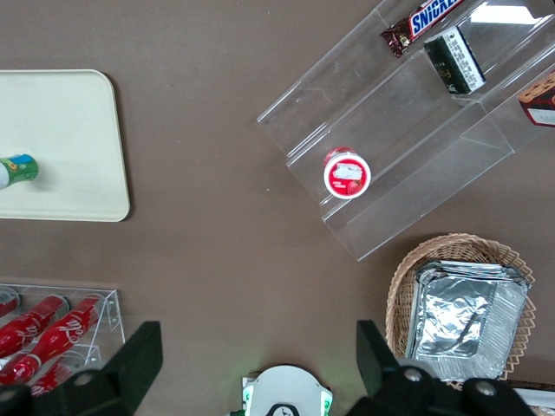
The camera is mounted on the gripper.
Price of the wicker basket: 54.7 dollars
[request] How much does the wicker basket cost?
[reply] 54.7 dollars
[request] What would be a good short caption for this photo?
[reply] Snacks and drinks from a gripper's view
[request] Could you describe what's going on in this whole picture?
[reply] A brown surface is seen from above, with a clear tiered stand holding a few packaged items, a pale tray with a green can-like item, and a clear bin of red bottles. A round wicker basket on the right holds a shiny silver package. Dark gripper fingers and a white rounded device show along the bottom edge.
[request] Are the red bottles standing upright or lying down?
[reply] The red bottles are lying down on their sides.
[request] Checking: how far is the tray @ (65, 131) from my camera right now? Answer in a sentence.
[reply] Relative to the camera, the tray @ (65, 131) sits at a depth of 58.5 cm.
